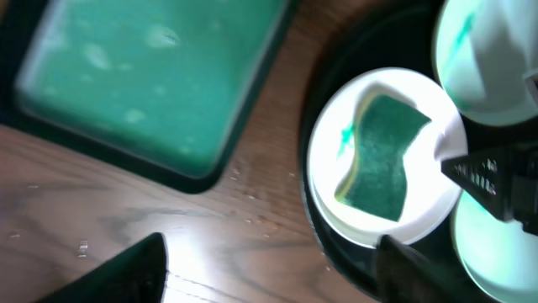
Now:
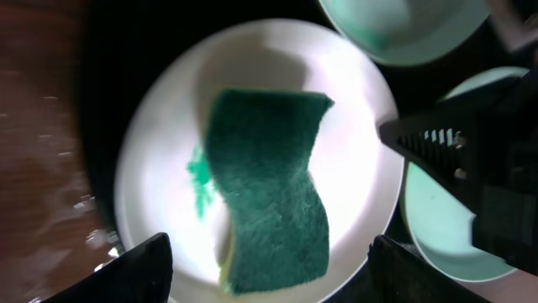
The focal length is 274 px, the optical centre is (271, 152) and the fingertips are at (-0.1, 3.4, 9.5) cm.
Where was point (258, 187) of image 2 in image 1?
[381, 149]
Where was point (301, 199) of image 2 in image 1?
[398, 169]
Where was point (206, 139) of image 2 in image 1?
[363, 115]
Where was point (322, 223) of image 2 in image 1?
[404, 189]
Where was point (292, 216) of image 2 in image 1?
[392, 173]
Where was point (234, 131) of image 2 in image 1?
[380, 115]
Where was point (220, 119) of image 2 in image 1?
[375, 107]
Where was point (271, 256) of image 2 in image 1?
[374, 190]
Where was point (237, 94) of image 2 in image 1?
[388, 97]
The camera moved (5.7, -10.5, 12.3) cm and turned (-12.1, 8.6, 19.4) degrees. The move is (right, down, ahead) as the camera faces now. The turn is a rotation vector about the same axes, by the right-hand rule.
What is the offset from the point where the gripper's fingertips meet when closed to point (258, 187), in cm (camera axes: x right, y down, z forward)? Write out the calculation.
Match in image 1: (381, 149)
Lens distortion: small
With the camera's turn undone = (381, 149) rotated by (12.1, -8.6, -19.4) degrees = (323, 63)
Parallax in y = 63 − 187 = -124 px
Pixels from centre = 63 − 152 = -89 px
Depth = (focal length × move down − pixels from centre × move ahead) / parallax = (274 × (-10.5) − (-89) × 12.3) / (-124) = (-2877 − (-1094.7)) / (-124) = -1782.3 / (-124) = 14.4 cm
Right of the camera = (x − centre x) × depth / focal length = (258 − 271) × 14.4 / 274 = -0.7 cm
Down from the camera = (y − centre y) × depth / focal length = (187 − 152) × 14.4 / 274 = 1.8 cm
From the fingertips = (right, down, depth) − fingertips = (-0.7, 1.8, 14.4) − (-0.1, 3.4, 9.5) = (-0.6, -1.6, 4.9) cm
Between the fingers? no
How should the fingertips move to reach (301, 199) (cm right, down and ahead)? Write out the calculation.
Match in image 1: (398, 169)
Lens distortion: small
With the camera's turn undone = (398, 169) rotated by (12.1, -8.6, -19.4) degrees = (343, 77)
Parallax in y = 77 − 199 = -122 px
Pixels from centre = 77 − 152 = -75 px
Depth = (focal length × move down − pixels from centre × move ahead) / parallax = (274 × (-10.5) − (-75) × 12.3) / (-122) = (-2877 − (-922.5)) / (-122) = -1954.5 / (-122) = 16.0 cm
Right of the camera = (x − centre x) × depth / focal length = (301 − 271) × 16.0 / 274 = 1.8 cm
Down from the camera = (y − centre y) × depth / focal length = (199 − 152) × 16.0 / 274 = 2.7 cm
From the fingertips = (right, down, depth) − fingertips = (1.8, 2.7, 16.0) − (-0.1, 3.4, 9.5) = (1.9, -0.7, 6.5) cm
Between the fingers? no
